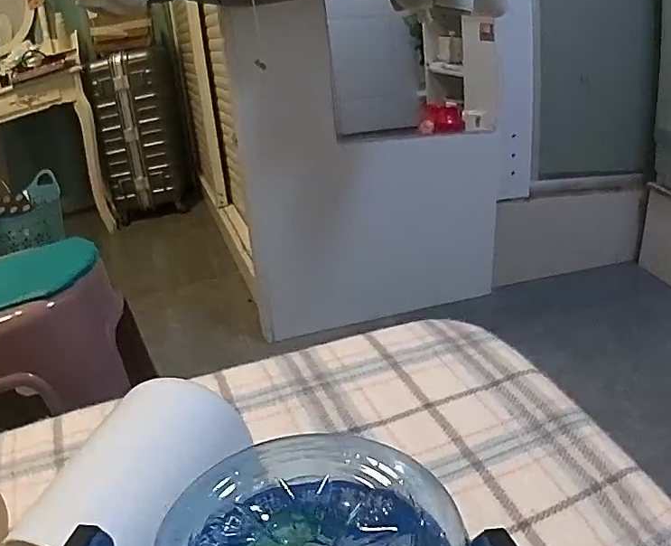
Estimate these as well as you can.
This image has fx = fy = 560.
(1) is point (405, 529) more distant from the lens than point (666, 340)
Solution: no
(2) Along the viewing direction, how far away is point (621, 223), in feet?
Solution: 5.1 ft, roughly.
(3) What's the camera's distance to point (287, 332), in feet?
Solution: Around 4.4 ft.
(4) Can you tell how far point (548, 177) is from the camera, in feet?
Solution: It's about 4.7 ft away.
(5) Give an estimate of the distance between point (666, 340) and point (548, 177). (Unit: feet)
Solution: Close to 1.7 ft.
(6) farther from camera: point (652, 234) or point (488, 484)?
Solution: Point (652, 234) lies farther out.
(7) What is the Euclidean distance between point (652, 234) and point (287, 332), in feet?
Solution: roughly 3.8 ft
